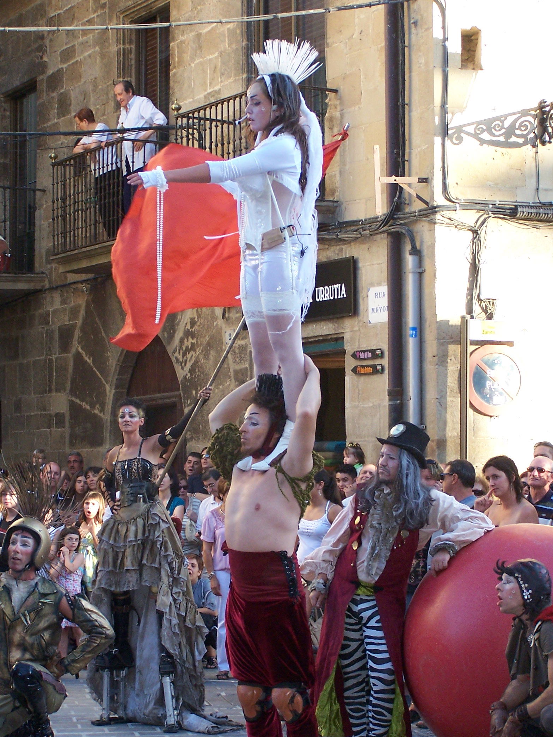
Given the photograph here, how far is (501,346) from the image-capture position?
11715mm

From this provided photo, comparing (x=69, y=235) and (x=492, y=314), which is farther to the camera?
(x=69, y=235)

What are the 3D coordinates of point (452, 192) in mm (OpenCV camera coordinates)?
(1670, -1671, 11734)

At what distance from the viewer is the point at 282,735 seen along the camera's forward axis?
208 inches

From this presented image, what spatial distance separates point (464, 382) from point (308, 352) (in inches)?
89.5

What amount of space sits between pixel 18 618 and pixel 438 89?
7.62 meters

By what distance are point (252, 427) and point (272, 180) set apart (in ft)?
3.25

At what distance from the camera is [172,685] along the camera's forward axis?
717cm

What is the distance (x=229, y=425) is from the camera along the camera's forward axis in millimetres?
5184

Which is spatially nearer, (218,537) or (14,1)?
(218,537)

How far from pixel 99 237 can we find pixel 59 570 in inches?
304

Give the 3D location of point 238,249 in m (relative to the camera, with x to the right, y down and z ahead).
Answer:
(-0.21, -0.67, 6.96)

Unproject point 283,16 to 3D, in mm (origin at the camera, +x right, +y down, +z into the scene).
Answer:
(69, -3606, 12601)

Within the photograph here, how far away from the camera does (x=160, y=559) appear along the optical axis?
24.3ft

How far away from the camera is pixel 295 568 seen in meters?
4.91

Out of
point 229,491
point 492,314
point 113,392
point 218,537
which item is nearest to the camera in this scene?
point 229,491

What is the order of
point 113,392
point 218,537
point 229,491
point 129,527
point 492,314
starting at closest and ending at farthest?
point 229,491 → point 129,527 → point 218,537 → point 492,314 → point 113,392

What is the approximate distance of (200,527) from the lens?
10.1m

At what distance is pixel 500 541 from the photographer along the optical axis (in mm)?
5745

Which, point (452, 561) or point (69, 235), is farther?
point (69, 235)

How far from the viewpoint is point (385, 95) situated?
478 inches

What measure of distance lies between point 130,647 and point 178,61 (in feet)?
31.3

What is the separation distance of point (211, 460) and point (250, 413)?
1.02 ft
